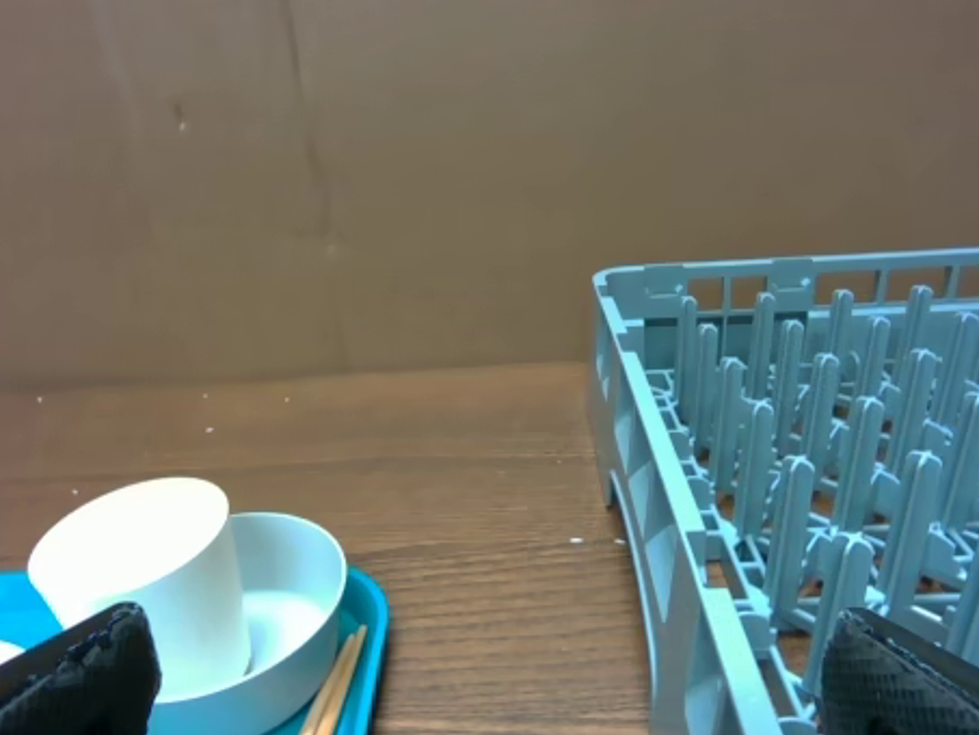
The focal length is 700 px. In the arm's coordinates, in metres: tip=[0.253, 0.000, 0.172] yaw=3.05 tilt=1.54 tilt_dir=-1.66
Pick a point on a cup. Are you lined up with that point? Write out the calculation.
Cup: at (148, 573)
Going straight down, the gripper lands: below the picture
Offset right in the picture ≈ -0.136 m
Offset up in the picture ≈ 0.136 m
Picture right, in the arm's axes = (cos(yaw), sin(yaw)) = (cos(3.05), sin(3.05)) = (-0.996, 0.091)
Picture up, in the arm's axes = (-sin(yaw), cos(yaw)) = (-0.091, -0.996)
Move = offset right × picture right + offset up × picture up = -0.136 × (-0.996, 0.091) + 0.136 × (-0.091, -0.996) = (0.123, -0.148) m
New position = tip + move = (0.253, 0.000) + (0.123, -0.148) = (0.376, -0.148) m
Distance to move = √(0.123² + (-0.148)²) = 0.192 m
Lined up (within 0.02 m)? 0.192 ≥ 0.02, so no
